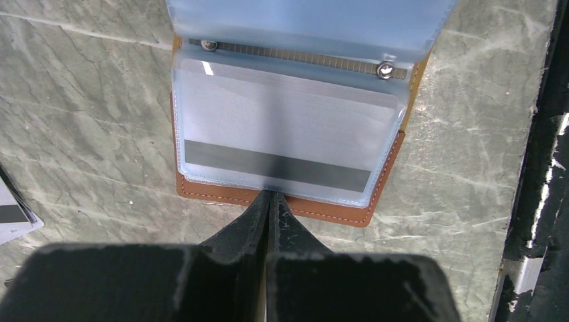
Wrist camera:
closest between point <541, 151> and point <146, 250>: Point <146, 250>
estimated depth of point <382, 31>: 10.6 centimetres
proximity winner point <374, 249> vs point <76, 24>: Point <76, 24>
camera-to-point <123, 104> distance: 13.9 centimetres
